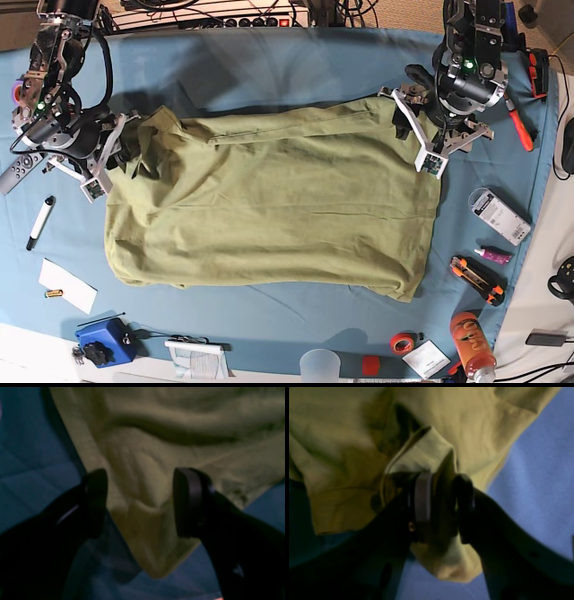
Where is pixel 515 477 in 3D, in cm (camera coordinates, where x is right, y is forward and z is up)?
(9.6, 18.0, 1.8)

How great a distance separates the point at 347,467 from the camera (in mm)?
140

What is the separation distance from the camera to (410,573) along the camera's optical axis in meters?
0.188

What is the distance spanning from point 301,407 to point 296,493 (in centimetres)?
7.8

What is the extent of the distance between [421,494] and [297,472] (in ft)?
0.387

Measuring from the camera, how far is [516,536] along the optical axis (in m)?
0.060

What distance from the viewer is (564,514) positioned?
0.192 metres

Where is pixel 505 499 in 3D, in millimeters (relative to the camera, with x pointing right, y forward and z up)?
(87, 183, -7)

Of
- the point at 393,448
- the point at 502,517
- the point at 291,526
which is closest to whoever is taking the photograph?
the point at 502,517

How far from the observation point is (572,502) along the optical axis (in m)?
0.190

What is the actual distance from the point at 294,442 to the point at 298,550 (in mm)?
108

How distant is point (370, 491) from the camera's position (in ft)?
0.466

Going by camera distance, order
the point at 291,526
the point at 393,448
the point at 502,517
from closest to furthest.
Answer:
the point at 502,517 < the point at 393,448 < the point at 291,526

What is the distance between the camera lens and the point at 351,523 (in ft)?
0.470

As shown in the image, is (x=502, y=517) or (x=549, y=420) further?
(x=549, y=420)

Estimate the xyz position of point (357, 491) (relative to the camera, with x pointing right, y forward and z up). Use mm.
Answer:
(-61, 142, 1)

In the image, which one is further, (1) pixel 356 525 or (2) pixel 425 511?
(1) pixel 356 525

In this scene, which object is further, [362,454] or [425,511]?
[362,454]

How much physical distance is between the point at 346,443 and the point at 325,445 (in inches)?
0.60

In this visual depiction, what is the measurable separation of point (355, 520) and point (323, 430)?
7.6 cm

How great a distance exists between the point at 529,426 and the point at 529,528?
4.71 inches

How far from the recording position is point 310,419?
0.438ft

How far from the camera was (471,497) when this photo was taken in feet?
0.275
